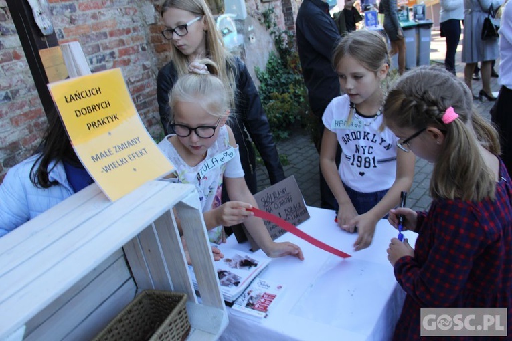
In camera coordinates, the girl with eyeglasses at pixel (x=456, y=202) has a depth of 128 centimetres.
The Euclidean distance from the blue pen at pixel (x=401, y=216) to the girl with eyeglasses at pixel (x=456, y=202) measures 27 centimetres.
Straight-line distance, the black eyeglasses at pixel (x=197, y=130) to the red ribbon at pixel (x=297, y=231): 39 centimetres.
